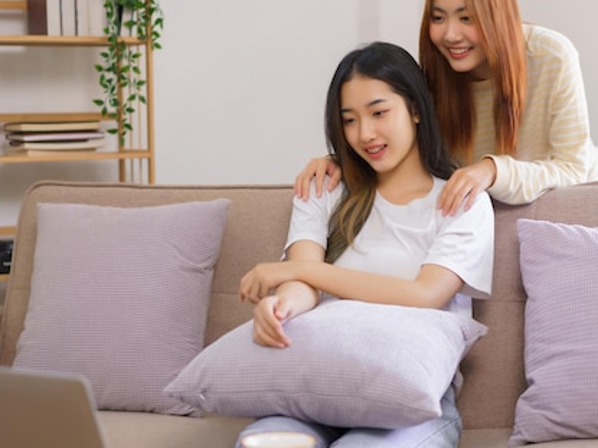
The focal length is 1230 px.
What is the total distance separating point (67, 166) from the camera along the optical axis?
4.07m

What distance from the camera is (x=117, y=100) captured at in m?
3.83

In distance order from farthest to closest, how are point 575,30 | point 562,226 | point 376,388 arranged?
1. point 575,30
2. point 562,226
3. point 376,388

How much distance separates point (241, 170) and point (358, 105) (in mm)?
2063

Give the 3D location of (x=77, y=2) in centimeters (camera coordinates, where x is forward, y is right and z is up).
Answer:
(379, -68, 68)

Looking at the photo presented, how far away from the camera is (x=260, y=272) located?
2.20 m

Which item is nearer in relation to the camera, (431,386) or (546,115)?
(431,386)

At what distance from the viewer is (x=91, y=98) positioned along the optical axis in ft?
13.5

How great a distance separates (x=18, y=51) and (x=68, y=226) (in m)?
1.70

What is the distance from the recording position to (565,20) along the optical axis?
3.74m

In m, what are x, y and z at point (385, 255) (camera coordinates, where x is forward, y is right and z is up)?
(2.27, 0.16, -0.06)

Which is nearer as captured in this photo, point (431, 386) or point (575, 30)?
point (431, 386)

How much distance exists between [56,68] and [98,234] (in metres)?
1.75

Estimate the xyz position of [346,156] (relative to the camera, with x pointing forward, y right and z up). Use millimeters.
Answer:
(2396, 92, 132)

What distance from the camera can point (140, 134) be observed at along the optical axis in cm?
401

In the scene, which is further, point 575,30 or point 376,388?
point 575,30

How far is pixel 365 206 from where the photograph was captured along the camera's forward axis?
7.70 ft

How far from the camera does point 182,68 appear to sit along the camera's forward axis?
168 inches

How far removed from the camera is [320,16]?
14.5ft

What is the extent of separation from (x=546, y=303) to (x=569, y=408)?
204 mm

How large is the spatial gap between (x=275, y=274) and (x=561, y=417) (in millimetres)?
547

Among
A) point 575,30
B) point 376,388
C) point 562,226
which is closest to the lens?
point 376,388

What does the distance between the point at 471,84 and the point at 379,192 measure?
402 mm
